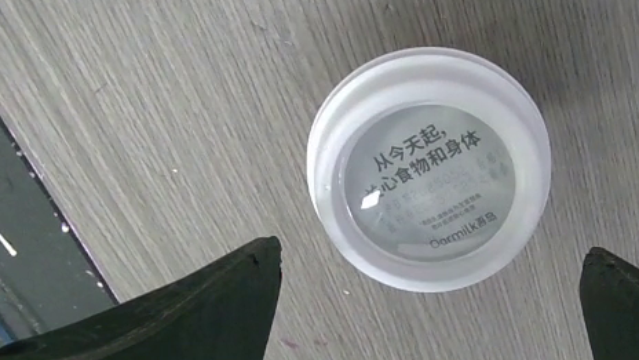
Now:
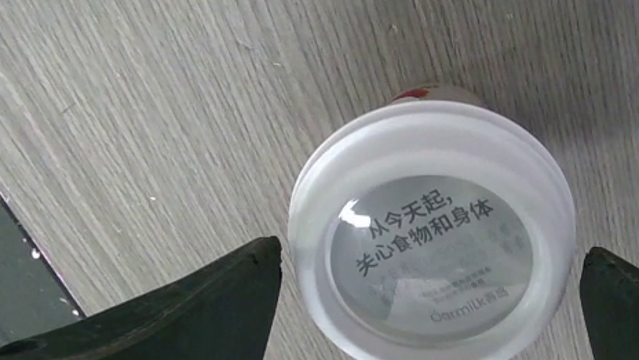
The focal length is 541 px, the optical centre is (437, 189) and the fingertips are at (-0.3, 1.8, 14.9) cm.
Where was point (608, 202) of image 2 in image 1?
[583, 161]
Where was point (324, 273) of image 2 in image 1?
[340, 203]
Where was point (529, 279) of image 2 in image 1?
[513, 199]
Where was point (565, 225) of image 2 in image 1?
[540, 150]
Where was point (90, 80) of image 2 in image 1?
[121, 62]
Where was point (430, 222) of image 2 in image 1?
[428, 154]
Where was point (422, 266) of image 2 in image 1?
[421, 196]
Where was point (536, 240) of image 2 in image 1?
[517, 164]
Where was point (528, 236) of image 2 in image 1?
[510, 160]
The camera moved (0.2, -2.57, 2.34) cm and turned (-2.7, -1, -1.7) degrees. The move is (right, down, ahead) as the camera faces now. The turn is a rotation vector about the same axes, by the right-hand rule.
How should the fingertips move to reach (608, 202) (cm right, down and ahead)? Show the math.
Same point in image 1: (583, 161)
Lens distortion: small
Corrected for the turn = (583, 161) rotated by (2.7, 1, 1.7) degrees = (595, 140)
Disparity in y = 140 - 202 = -62 px
Pixels from centre = 140 - 189 = -49 px
Depth = (focal length * move down - pixels from centre * move ahead) / disparity = (541 * (-2.57) - (-49) * 2.34) / (-62) = (-1390.37 - (-114.66)) / (-62) = -1275.71 / (-62) = 20.6 cm
Right of the camera = (x - centre x) * depth / focal length = (608 - 437) * 20.6 / 541 = 6.5 cm
Down from the camera = (y - centre y) * depth / focal length = (202 - 189) * 20.6 / 541 = 0.5 cm
Offset = (right, down, depth) - fingertips = (6.5, 0.5, 20.6) - (-0.3, 1.8, 14.9) = (6.8, -1.3, 5.7) cm
Between the fingers? no
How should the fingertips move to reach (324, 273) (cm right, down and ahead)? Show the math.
Same point in image 1: (340, 203)
Lens distortion: small
Corrected for the turn = (340, 203) rotated by (2.7, 1, 1.7) degrees = (350, 175)
Disparity in y = 175 - 273 = -98 px
Pixels from centre = 175 - 189 = -14 px
Depth = (focal length * move down - pixels from centre * move ahead) / disparity = (541 * (-2.57) - (-14) * 2.34) / (-98) = (-1390.37 - (-32.76)) / (-98) = -1357.61 / (-98) = 13.9 cm
Right of the camera = (x - centre x) * depth / focal length = (324 - 437) * 13.9 / 541 = -2.9 cm
Down from the camera = (y - centre y) * depth / focal length = (273 - 189) * 13.9 / 541 = 2.2 cm
Offset = (right, down, depth) - fingertips = (-2.9, 2.2, 13.9) - (-0.3, 1.8, 14.9) = (-2.6, 0.4, -1.0) cm
Between the fingers? maybe
